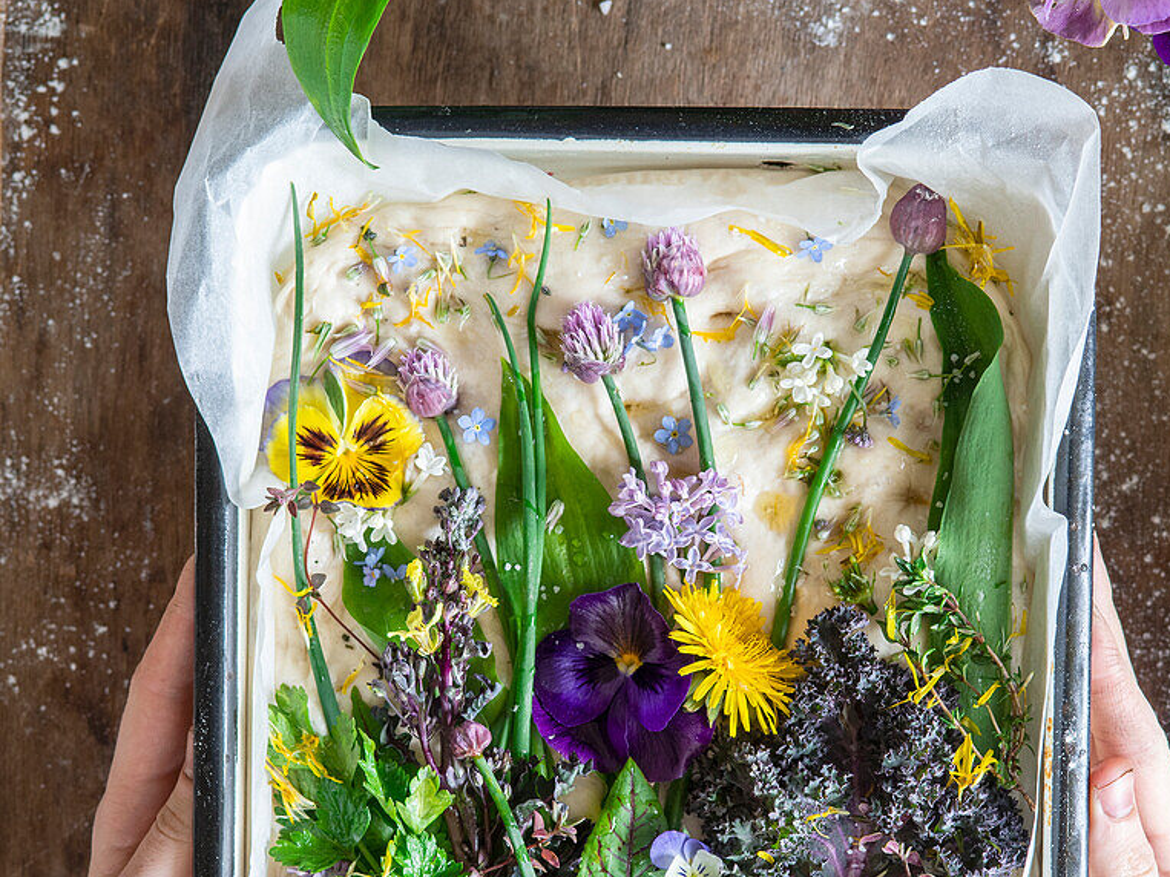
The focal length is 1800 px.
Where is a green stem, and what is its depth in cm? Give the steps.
Pixel: (298, 540)
Edge pixels: (292, 186), (327, 727)
Apparent span = sqrt((327 - 292)**2 + (727 - 186)**2) = 542 px
Physical span ~ 14.8 cm
Depth = focal length * physical span / apparent span = 1800 * 14.8 / 542 = 49.2 cm
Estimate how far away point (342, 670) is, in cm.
50.8
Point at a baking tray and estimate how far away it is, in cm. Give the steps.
Pixel: (223, 586)
Edge pixels: (198, 798), (1092, 350)
Apparent span = sqrt((1092 - 198)**2 + (798 - 350)**2) = 1000 px
Physical span ~ 26.6 cm
Depth = focal length * physical span / apparent span = 1800 * 26.6 / 1000 = 47.9 cm
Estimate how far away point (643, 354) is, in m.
0.51
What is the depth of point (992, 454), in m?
0.49
